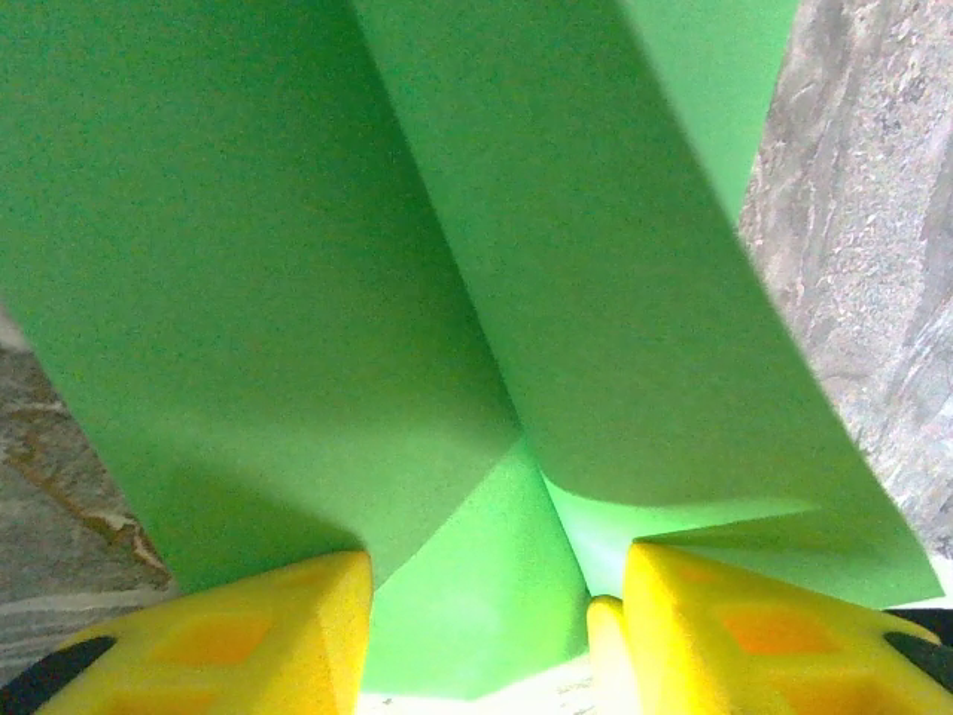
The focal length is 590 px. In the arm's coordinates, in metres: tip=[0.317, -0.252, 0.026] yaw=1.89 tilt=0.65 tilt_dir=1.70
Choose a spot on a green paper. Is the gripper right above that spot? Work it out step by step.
Green paper: pixel (666, 395)
Going straight down, the gripper lands at: (459, 541)
Offset right in the picture: about 0.020 m
Offset up in the picture: about 0.035 m
Picture right, in the arm's axes = (cos(yaw), sin(yaw)) = (cos(1.89), sin(1.89)) = (-0.314, 0.949)
Picture up, in the arm's axes = (-sin(yaw), cos(yaw)) = (-0.949, -0.314)
Move = offset right * picture right + offset up * picture up = 0.020 * (-0.314, 0.949) + 0.035 * (-0.949, -0.314) = (-0.039, 0.008) m
New position = tip + move = (0.317, -0.252) + (-0.039, 0.008) = (0.278, -0.244) m
Length of the move = sqrt((-0.039)^2 + 0.008^2) = 0.040 m
Lined up (within 0.02 m)? 0.040 >= 0.02, so no
